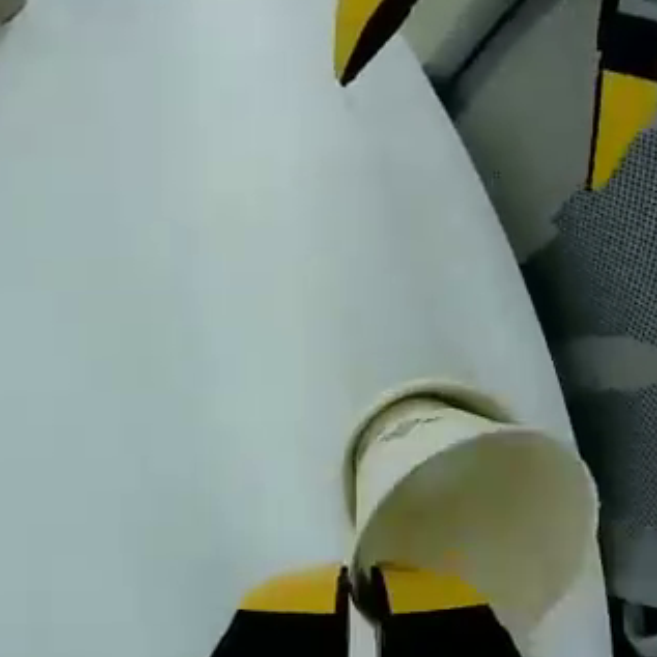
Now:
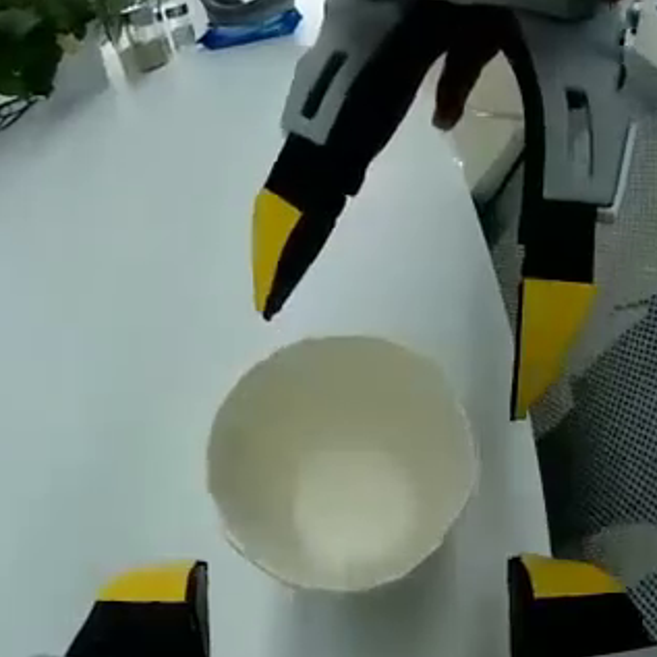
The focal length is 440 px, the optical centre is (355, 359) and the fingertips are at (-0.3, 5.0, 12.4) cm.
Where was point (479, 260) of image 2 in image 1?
[445, 128]
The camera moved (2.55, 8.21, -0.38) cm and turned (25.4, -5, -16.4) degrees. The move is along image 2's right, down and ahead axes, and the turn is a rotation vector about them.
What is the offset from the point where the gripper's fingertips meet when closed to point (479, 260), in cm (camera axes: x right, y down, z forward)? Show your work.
Same point in image 1: (445, 128)
Lens distortion: too large to triangulate
Depth by eye ≈ 30.2 cm
Right of the camera ≈ 9.0 cm
Down from the camera ≈ -7.1 cm
Offset = (right, down, depth) − fingertips = (9.0, -7.1, 30.2) − (-0.3, 5.0, 12.4) = (9.3, -12.1, 17.8) cm
Between the fingers? no
